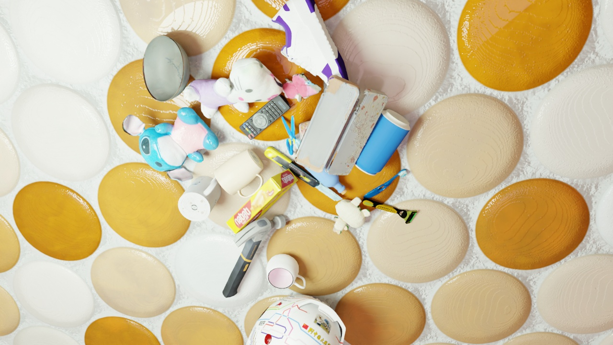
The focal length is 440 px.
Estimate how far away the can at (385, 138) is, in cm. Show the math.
Edges: (400, 114), (365, 173)
Actual span parallel to the image plane ≈ 16.0 cm
Apparent span = √((400 - 365)² + (173 - 114)²) = 69 px
Depth = focal length · actual span / apparent span = 440 · 16.0 / 69 = 102.0 cm
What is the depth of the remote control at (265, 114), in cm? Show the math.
Edges: (245, 134), (286, 99)
Actual span parallel to the image plane ≈ 13.2 cm
Apparent span = √((286 - 245)² + (134 - 99)²) = 54 px
Depth = focal length · actual span / apparent span = 440 · 13.2 / 54 = 107.6 cm
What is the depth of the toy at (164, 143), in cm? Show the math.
Edges: (130, 115), (190, 179)
Actual span parallel to the image plane ≈ 21.6 cm
Apparent span = √((190 - 130)² + (179 - 115)²) = 88 px
Depth = focal length · actual span / apparent span = 440 · 21.6 / 88 = 108.0 cm
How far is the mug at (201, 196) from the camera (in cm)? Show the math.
Edges: (213, 177), (187, 219)
Actual span parallel to the image plane ≈ 12.7 cm
Apparent span = √((213 - 187)² + (219 - 177)²) = 49 px
Depth = focal length · actual span / apparent span = 440 · 12.7 / 49 = 114.0 cm
